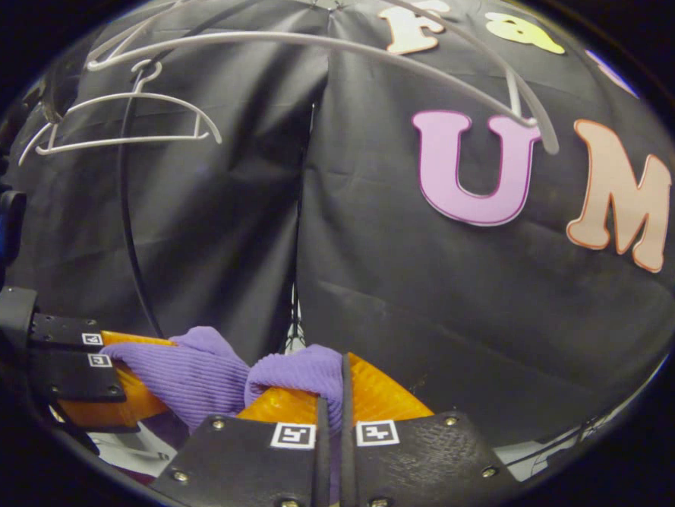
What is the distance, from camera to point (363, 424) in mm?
63

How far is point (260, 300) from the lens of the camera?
75.6 centimetres

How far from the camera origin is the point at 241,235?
65.2 cm

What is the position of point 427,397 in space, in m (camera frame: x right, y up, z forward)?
(0.289, -0.512, 0.595)

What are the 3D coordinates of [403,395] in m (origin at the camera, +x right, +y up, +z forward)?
(0.030, -0.071, 0.088)

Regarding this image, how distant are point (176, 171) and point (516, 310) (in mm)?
905

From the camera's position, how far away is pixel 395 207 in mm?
615

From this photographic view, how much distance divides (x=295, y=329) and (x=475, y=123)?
99.5 centimetres

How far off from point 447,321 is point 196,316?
2.343 ft

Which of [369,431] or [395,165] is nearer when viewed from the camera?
[369,431]

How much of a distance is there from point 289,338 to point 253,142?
0.840 meters

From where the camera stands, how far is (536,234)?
0.386m

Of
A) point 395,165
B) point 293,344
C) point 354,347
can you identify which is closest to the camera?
point 395,165

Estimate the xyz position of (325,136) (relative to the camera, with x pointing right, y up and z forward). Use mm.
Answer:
(-35, 405, 659)

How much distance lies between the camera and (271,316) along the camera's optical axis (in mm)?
793

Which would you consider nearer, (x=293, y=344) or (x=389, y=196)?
(x=389, y=196)

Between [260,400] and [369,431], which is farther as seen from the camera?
[260,400]

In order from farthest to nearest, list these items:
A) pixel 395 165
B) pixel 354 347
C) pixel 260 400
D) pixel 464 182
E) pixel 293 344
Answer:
pixel 293 344 → pixel 354 347 → pixel 395 165 → pixel 464 182 → pixel 260 400

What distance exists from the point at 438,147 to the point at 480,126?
12.6 centimetres

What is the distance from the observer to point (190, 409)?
3.50 inches

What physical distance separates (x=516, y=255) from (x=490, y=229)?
3.51 inches

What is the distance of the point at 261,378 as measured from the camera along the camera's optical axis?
9.7cm

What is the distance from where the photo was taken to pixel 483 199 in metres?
0.464
